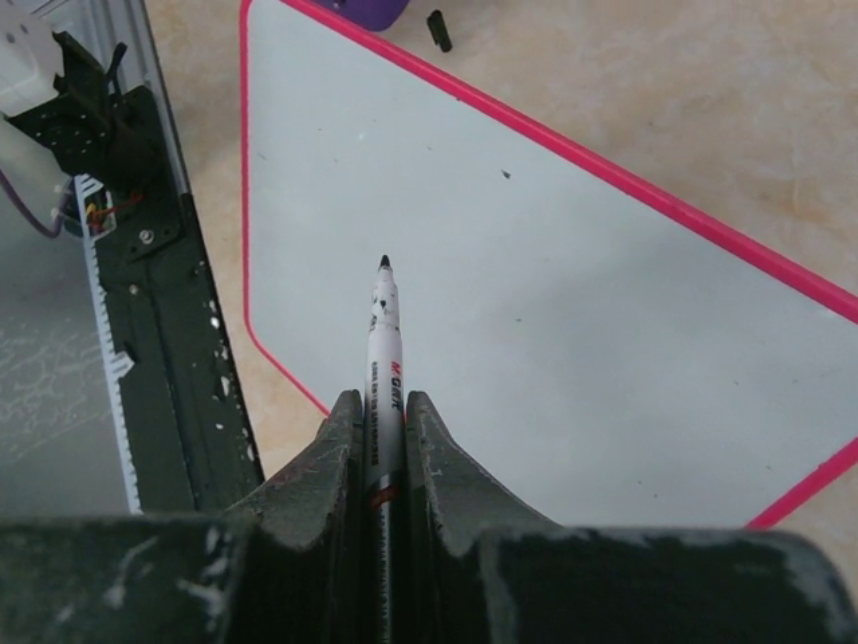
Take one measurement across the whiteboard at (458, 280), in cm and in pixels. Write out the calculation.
True size ~ 34.8 cm
Edges: (244, 165), (829, 480)
Size in the image = sqrt((829 - 244)**2 + (480 - 165)**2) = 664 px
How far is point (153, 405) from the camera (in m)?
0.525
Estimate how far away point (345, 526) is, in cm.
6.8
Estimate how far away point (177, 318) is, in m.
0.543
